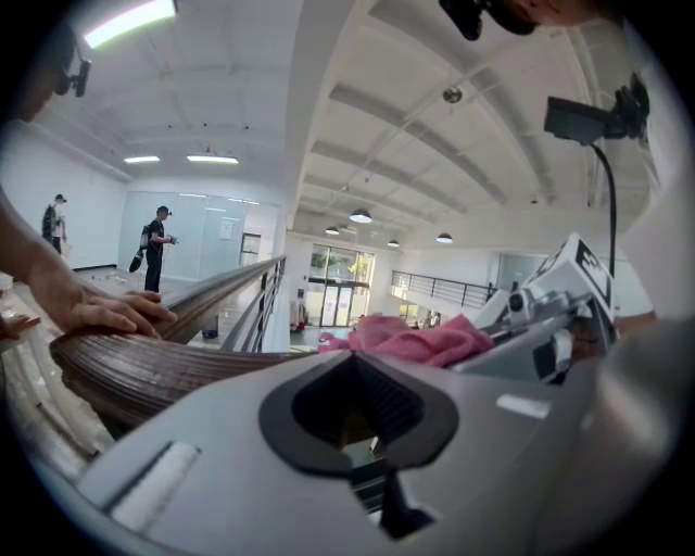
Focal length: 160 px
Q: At what distance from the camera does pixel (401,244) appear? Use centimeters.
A: The camera is 794 cm from pixel (401,244).
Q: What depth does the camera see pixel (468,174) at? Use centimeters.
A: It's roughly 296 cm from the lens.
Q: From this vantage point, how far off is pixel (343,237)? Use centimeters.
A: Roughly 736 cm from the viewpoint.
Q: what depth is pixel (366,177) at
Use centimeters.
A: Somewhere near 426 cm.
Q: Could you figure out which of pixel (441,210) and pixel (350,125) is farther away?
A: Pixel (441,210), by depth.
